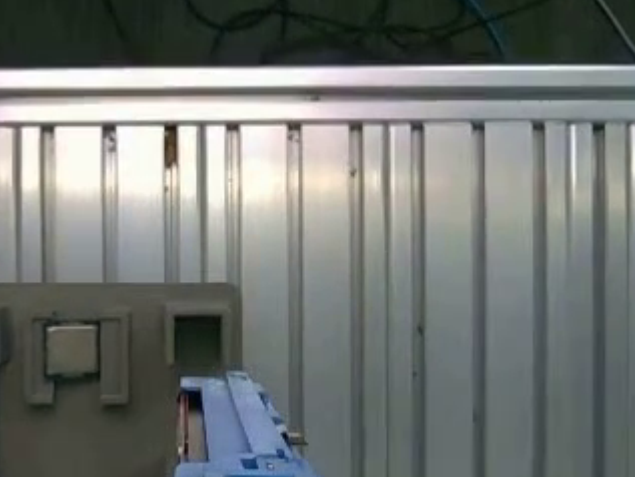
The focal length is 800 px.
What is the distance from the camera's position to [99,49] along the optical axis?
4.338 feet

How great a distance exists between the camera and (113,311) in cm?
48.7

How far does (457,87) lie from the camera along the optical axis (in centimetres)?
53.9

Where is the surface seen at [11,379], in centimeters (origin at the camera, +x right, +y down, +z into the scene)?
(-19.3, 8.9, 47.8)

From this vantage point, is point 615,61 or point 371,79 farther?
point 615,61

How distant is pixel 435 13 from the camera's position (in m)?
1.418

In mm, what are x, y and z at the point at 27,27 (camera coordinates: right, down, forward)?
(-490, -360, 1304)

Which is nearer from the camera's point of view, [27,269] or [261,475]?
[261,475]

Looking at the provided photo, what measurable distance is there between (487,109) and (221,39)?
2.937 ft

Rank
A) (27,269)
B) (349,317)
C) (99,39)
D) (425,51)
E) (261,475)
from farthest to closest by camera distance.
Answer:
(425,51)
(99,39)
(349,317)
(27,269)
(261,475)

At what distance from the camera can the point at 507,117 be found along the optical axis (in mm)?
544

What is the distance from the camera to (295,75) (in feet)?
1.714

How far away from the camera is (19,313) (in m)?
0.479

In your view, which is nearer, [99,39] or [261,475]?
[261,475]

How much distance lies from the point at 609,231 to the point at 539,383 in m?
0.110

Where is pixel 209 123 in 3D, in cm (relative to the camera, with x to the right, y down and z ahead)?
(-7.1, -7.5, 51.6)

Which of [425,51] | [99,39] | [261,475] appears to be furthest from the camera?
[425,51]

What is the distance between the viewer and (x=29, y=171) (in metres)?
0.495

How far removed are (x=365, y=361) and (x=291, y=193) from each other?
12.0 centimetres

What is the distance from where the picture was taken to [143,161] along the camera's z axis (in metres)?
0.508

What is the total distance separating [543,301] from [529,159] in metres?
0.093

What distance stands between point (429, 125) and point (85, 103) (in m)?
0.224

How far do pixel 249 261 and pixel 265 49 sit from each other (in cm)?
91.7
